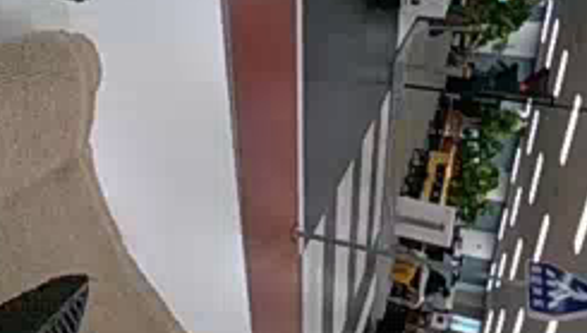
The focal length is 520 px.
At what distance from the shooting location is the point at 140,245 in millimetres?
451

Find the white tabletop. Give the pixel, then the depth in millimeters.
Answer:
[152, 92], 423 millimeters

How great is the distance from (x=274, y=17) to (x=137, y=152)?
2.53 m

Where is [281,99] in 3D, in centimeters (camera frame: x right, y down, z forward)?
(-7.3, -41.1, 314.9)

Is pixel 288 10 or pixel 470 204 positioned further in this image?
pixel 470 204

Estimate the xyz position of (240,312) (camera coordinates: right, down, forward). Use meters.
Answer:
(-0.069, 0.190, 0.690)

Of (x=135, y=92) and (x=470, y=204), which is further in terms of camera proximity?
(x=470, y=204)

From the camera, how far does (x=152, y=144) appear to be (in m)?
0.44

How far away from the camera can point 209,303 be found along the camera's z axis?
60.1 cm

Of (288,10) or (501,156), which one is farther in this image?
(501,156)

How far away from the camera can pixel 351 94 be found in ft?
15.35

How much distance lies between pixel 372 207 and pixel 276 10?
405.3 centimetres

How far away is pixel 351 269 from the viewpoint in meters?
5.79

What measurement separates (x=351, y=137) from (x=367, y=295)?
9.792 ft

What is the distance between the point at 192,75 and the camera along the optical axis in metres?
0.47

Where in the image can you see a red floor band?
(262, 92)

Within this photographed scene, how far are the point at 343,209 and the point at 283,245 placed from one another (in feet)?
5.12

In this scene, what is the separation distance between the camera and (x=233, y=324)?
2.217 ft

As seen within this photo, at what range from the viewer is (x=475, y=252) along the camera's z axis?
1180.7cm
